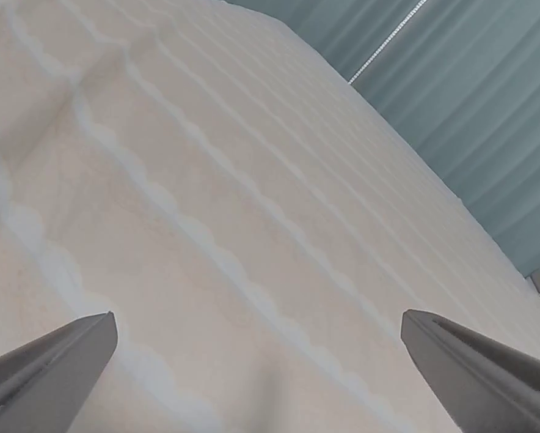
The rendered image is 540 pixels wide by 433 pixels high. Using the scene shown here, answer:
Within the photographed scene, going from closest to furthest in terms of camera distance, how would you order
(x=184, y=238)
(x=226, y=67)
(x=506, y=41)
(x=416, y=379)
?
(x=184, y=238), (x=416, y=379), (x=226, y=67), (x=506, y=41)

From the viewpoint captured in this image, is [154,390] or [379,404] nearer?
[154,390]

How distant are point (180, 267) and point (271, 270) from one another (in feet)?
0.217

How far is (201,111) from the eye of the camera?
27.1cm

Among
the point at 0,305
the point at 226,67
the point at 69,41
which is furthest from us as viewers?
the point at 226,67

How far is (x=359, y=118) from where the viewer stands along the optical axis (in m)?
0.716

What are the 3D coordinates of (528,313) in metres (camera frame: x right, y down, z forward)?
(0.690, 0.284, 0.708)

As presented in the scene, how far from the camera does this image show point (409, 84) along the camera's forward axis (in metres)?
1.170

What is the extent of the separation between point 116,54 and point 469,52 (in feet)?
4.327

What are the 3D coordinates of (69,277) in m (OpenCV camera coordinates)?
(-0.086, 0.029, 0.123)

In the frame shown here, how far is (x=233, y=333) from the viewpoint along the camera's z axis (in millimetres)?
163

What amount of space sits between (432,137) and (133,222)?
4.426 ft

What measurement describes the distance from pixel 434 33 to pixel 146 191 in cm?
133.2

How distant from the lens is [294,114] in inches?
16.79

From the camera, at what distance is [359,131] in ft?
2.089

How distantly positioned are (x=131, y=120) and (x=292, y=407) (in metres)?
0.205

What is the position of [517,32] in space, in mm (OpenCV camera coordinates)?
(989, -676, 914)

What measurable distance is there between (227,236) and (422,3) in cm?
132.8

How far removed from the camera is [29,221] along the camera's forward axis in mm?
121

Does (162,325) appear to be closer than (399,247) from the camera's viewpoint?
Yes

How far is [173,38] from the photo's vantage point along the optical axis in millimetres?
330

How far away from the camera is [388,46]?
1132mm

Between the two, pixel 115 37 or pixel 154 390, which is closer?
pixel 154 390
